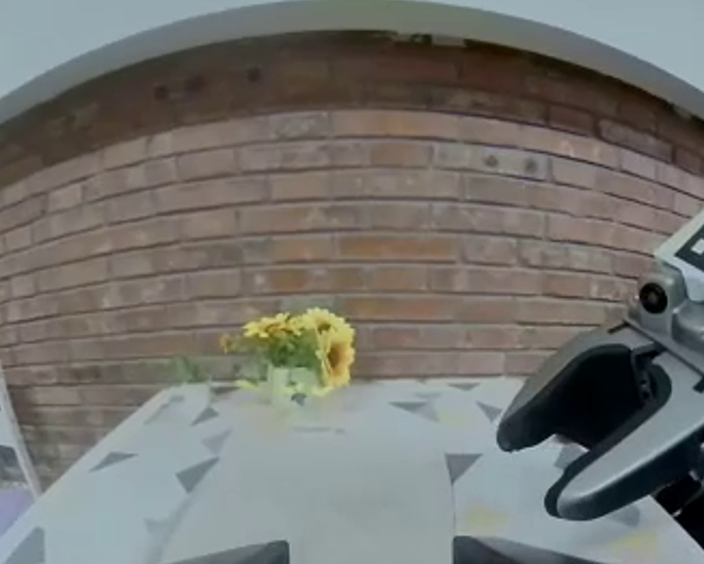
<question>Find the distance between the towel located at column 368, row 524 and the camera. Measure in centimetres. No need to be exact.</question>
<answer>about 26 cm</answer>
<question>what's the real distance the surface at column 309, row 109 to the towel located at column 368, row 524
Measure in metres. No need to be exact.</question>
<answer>about 0.68 m</answer>
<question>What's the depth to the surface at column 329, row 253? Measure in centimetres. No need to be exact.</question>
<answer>about 65 cm</answer>
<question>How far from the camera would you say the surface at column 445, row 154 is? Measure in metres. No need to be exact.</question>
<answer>about 0.63 m</answer>
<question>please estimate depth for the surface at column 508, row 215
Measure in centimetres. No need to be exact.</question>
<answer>about 63 cm</answer>
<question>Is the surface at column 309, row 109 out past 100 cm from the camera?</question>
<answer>no</answer>
